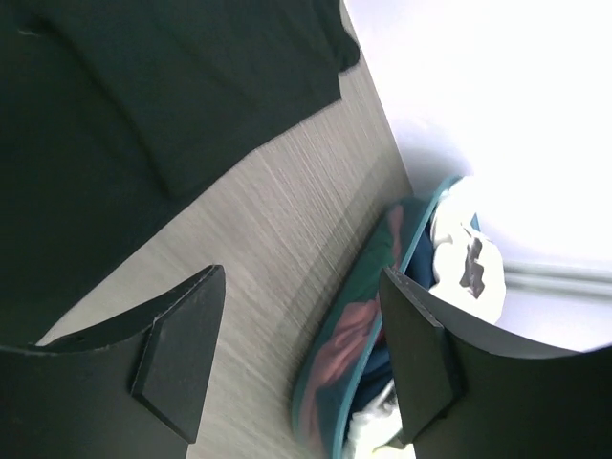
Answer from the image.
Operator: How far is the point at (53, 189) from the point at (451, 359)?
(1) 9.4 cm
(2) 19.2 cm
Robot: 2
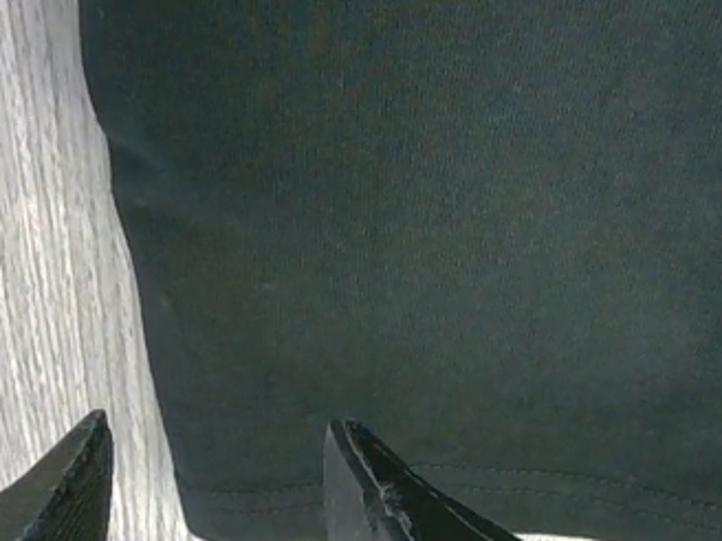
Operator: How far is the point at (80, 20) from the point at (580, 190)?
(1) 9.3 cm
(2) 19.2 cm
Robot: 1
